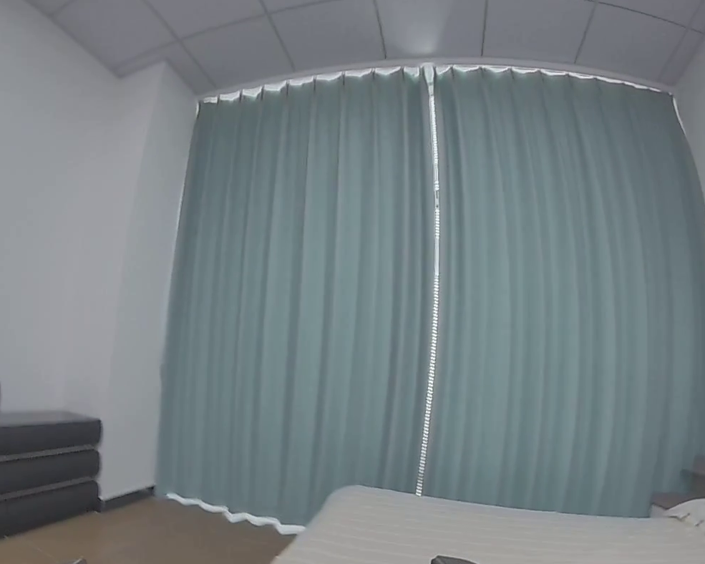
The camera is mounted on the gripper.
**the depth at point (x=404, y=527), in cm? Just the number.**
104.2

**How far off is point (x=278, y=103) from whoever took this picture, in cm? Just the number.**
253.5

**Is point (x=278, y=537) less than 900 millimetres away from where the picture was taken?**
no

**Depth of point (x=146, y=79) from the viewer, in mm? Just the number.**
2231

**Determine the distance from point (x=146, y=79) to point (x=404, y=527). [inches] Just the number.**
115.8

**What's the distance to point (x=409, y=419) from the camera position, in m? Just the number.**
1.842

